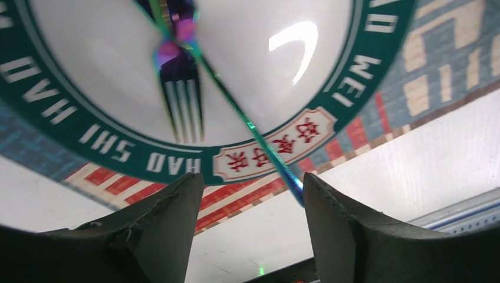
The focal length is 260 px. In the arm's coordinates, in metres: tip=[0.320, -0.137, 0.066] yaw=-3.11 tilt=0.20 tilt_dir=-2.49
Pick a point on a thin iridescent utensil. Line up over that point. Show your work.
Thin iridescent utensil: at (191, 46)
Going straight down, the gripper lands at: (242, 136)
Offset right in the picture: about -0.024 m
Offset up in the picture: about 0.062 m
Picture right, in the arm's axes = (cos(yaw), sin(yaw)) = (cos(-3.11), sin(-3.11)) = (-1.000, -0.032)
Picture up, in the arm's axes = (-sin(yaw), cos(yaw)) = (0.032, -1.000)
Move = offset right * picture right + offset up * picture up = -0.024 * (-1.000, -0.032) + 0.062 * (0.032, -1.000) = (0.026, -0.061) m
Goal = tip + move = (0.320, -0.137) + (0.026, -0.061) = (0.346, -0.198) m
Length of the move = sqrt(0.026^2 + (-0.061)^2) = 0.066 m
Lined up before moving (within 0.02 m)? 0.066 >= 0.02, so no
